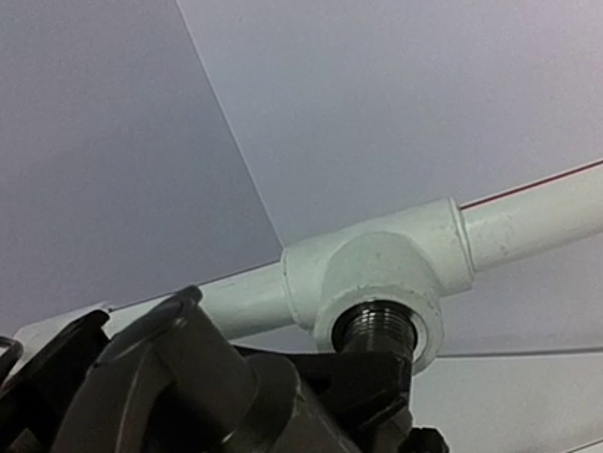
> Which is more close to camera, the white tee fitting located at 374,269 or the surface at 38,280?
The white tee fitting located at 374,269.
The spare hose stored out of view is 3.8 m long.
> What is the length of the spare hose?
3.8 m
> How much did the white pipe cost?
Can't tell from the photo
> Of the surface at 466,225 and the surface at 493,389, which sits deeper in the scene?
The surface at 493,389.
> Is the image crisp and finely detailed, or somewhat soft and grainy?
Somewhat soft and grainy
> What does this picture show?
A dark gripper is at a white tee fitting on a white pipe with a red stripe, with a threaded metal part at the tee's opening, against a pale grey background.
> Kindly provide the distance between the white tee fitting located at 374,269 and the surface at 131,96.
56.7 centimeters.
